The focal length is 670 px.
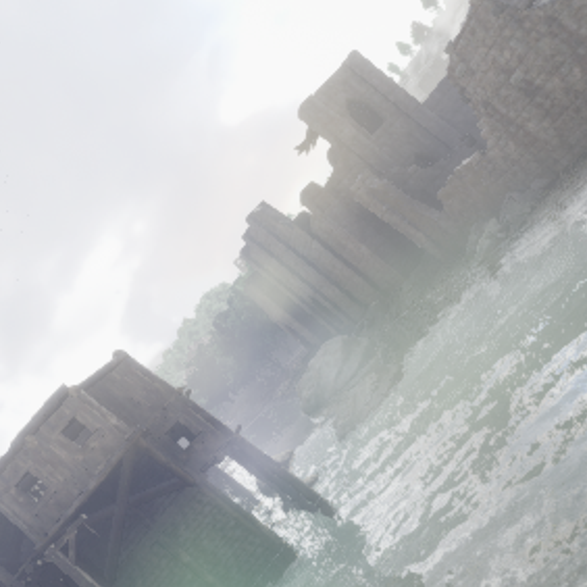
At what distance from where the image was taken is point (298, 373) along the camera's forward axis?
77602mm

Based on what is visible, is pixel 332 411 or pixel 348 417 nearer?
pixel 348 417

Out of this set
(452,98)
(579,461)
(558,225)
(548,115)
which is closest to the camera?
(579,461)

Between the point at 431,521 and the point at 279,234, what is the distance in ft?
133

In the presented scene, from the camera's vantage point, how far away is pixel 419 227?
3998cm

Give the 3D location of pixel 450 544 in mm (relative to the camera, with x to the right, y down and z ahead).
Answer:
(3162, 5109, 13179)

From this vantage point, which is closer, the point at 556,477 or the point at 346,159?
the point at 556,477

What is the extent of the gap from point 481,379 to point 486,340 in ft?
11.1

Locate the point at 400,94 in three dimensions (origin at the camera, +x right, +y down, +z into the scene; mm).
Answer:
(7233, -13368, 47918)

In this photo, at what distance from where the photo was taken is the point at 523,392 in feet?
55.6

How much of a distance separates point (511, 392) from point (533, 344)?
2.33m

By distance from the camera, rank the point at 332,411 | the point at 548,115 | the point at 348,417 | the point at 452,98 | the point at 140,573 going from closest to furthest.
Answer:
the point at 140,573, the point at 548,115, the point at 348,417, the point at 332,411, the point at 452,98

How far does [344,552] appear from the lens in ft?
61.9

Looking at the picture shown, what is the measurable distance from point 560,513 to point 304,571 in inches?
480

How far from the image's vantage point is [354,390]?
139ft

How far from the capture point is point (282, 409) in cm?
7478

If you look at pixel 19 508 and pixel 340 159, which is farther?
pixel 340 159

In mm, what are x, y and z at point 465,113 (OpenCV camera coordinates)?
(11809, -12224, 48599)

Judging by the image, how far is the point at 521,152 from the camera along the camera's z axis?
30.5 m

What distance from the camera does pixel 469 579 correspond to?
443 inches

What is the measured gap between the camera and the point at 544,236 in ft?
86.8

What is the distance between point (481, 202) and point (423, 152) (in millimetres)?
13668

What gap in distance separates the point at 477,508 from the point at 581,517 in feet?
12.2
